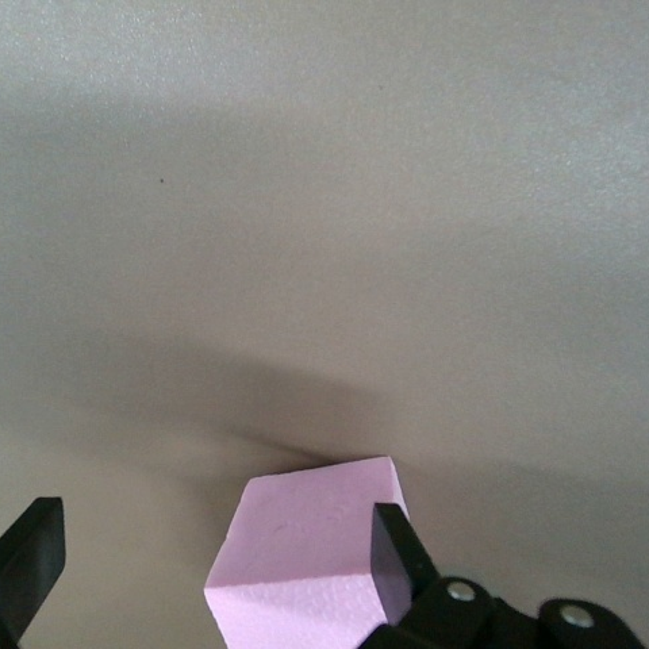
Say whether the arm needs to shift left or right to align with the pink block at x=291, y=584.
right
